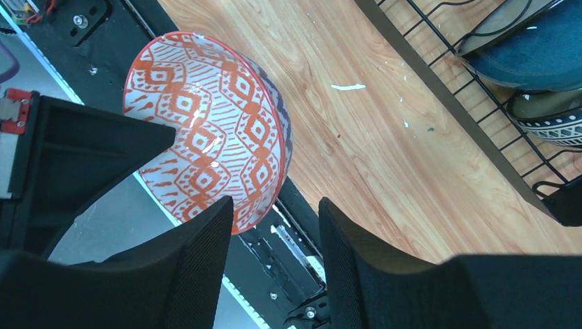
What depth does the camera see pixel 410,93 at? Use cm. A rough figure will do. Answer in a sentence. The estimated depth of pixel 410,93 from the camera is 30 cm.
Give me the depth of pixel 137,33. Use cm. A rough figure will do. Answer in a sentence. The z-distance from the camera to pixel 137,33 is 33 cm.
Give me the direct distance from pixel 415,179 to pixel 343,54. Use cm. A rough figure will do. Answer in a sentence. distance from pixel 415,179 to pixel 343,54 is roughly 15 cm
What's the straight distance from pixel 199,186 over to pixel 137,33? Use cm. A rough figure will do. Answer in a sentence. Between pixel 199,186 and pixel 137,33, the distance is 23 cm.
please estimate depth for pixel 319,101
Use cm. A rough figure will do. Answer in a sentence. The distance between the lens and pixel 319,101 is 32 cm.
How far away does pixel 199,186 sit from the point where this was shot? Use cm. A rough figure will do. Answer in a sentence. Along the camera's viewing axis, pixel 199,186 is 21 cm out.
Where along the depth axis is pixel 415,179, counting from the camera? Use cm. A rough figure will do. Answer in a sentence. Pixel 415,179 appears at a camera distance of 33 cm.
